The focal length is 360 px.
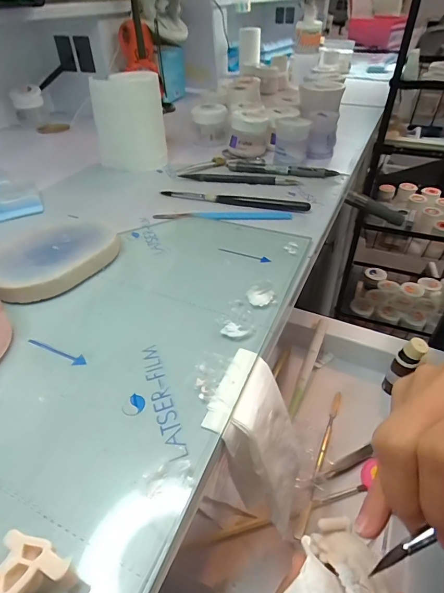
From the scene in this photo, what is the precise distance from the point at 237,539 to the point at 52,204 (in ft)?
1.235

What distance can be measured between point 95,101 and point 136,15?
0.298 meters

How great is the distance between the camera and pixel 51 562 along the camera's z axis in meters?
0.131

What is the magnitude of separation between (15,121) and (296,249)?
60.2cm

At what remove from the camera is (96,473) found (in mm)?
176

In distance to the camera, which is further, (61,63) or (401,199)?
(401,199)

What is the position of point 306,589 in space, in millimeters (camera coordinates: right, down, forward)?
(34, 117, 146)

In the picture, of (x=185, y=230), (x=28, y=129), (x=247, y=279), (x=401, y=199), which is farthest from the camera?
(x=401, y=199)

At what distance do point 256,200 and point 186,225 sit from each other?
8.5 cm

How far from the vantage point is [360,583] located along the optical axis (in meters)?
0.151

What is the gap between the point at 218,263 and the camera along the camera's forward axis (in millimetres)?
305

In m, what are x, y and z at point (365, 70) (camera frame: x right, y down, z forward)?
(0.382, -0.600, 0.970)

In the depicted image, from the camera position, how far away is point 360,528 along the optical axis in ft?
0.555

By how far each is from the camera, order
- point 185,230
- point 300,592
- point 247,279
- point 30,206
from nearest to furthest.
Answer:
1. point 300,592
2. point 247,279
3. point 185,230
4. point 30,206

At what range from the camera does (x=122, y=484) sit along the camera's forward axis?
0.563ft

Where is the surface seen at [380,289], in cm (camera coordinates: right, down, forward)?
(39.8, -1.8, 91.7)

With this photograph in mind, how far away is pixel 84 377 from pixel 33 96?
25.15 inches

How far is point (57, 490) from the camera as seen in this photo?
0.556 feet

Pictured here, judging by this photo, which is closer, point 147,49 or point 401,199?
point 147,49

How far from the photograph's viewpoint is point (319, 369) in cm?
42.9

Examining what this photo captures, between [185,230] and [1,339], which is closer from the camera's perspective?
[1,339]

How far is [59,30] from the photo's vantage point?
2.098ft

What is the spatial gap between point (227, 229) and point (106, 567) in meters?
0.270
